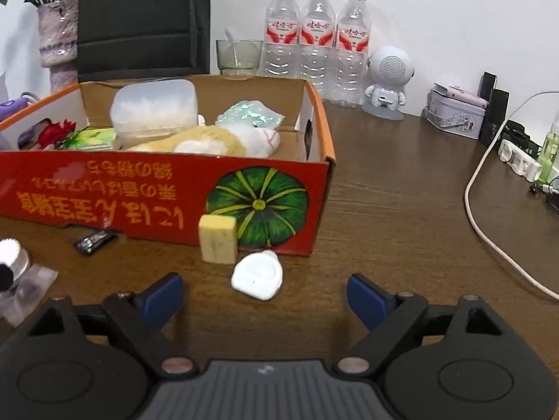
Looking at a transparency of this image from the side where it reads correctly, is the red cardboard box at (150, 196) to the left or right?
Left.
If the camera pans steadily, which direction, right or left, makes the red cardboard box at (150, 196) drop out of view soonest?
Right.
